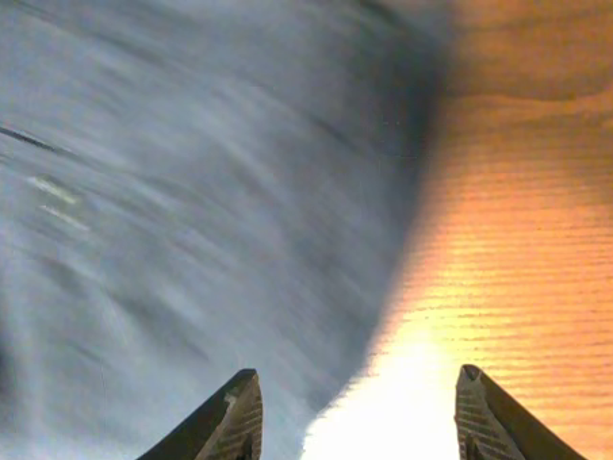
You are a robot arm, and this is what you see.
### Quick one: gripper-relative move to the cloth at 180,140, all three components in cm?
8.8 cm to the left / 2.7 cm up / 14.6 cm forward

